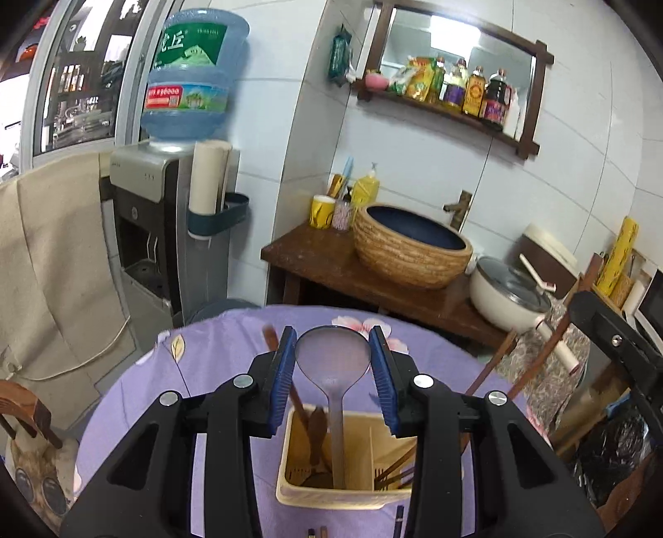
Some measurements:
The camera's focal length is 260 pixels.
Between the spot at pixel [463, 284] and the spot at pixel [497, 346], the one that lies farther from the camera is the spot at pixel [463, 284].
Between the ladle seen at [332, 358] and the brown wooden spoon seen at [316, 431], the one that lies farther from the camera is the brown wooden spoon.
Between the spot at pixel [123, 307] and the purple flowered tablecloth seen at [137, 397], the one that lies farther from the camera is the spot at pixel [123, 307].
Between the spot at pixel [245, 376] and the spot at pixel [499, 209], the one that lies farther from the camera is the spot at pixel [499, 209].
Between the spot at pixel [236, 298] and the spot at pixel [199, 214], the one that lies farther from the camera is the spot at pixel [236, 298].
